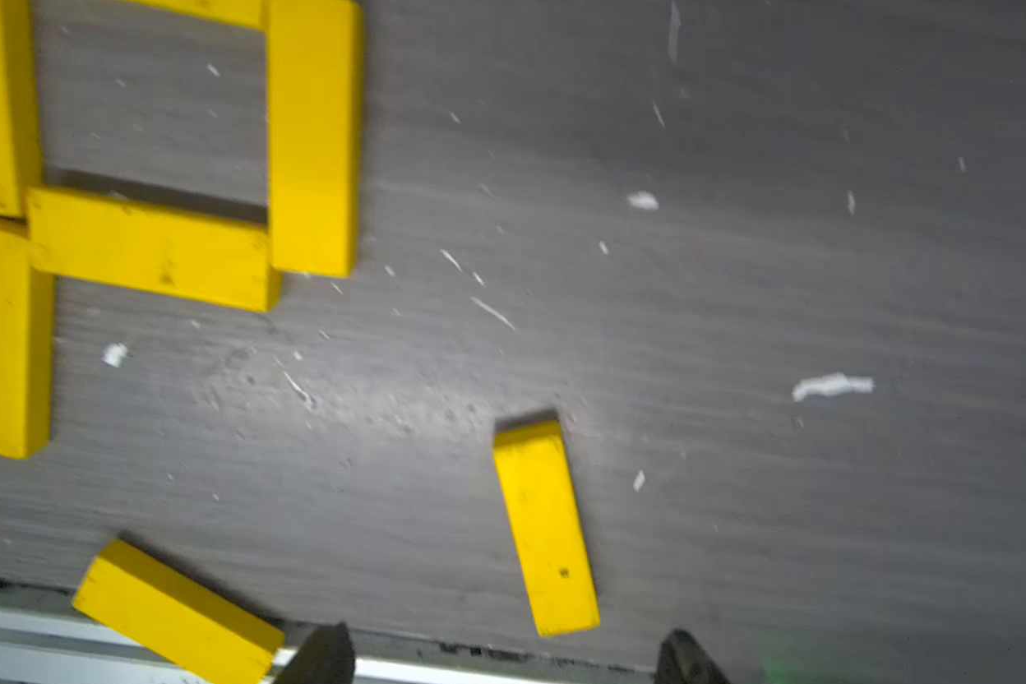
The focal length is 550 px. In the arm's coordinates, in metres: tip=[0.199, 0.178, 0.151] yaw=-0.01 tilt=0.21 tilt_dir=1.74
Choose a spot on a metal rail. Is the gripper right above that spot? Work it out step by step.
Metal rail: pixel (13, 644)
Where the gripper would land: (542, 373)
Gap right in the picture ≈ -0.266 m
Gap up in the picture ≈ -0.140 m
Picture right, in the arm's axes = (cos(yaw), sin(yaw)) = (cos(-0.01), sin(-0.01)) = (1.000, -0.010)
Picture up, in the arm's axes = (-sin(yaw), cos(yaw)) = (0.010, 1.000)
Move = gap right · picture right + gap up · picture up = -0.266 · (1.000, -0.010) + (-0.140) · (0.010, 1.000) = (-0.267, -0.137) m
Goal = tip + move = (0.199, 0.178) + (-0.267, -0.137) = (-0.068, 0.041) m
Length of the move = √((-0.267)² + (-0.137)²) = 0.300 m
Lined up (within 0.02 m)? 0.300 ≥ 0.02, so no
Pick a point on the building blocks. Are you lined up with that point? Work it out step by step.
Building blocks: pixel (147, 251)
Where the gripper would land: (542, 373)
Gap right in the picture ≈ -0.151 m
Gap up in the picture ≈ 0.048 m
Picture right, in the arm's axes = (cos(yaw), sin(yaw)) = (cos(-0.01), sin(-0.01)) = (1.000, -0.010)
Picture up, in the arm's axes = (-sin(yaw), cos(yaw)) = (0.010, 1.000)
Move = gap right · picture right + gap up · picture up = -0.151 · (1.000, -0.010) + 0.048 · (0.010, 1.000) = (-0.151, 0.050) m
Goal = tip + move = (0.199, 0.178) + (-0.151, 0.050) = (0.048, 0.228) m
Length of the move = √((-0.151)² + 0.050²) = 0.159 m
Lined up (within 0.02 m)? 0.159 ≥ 0.02, so no
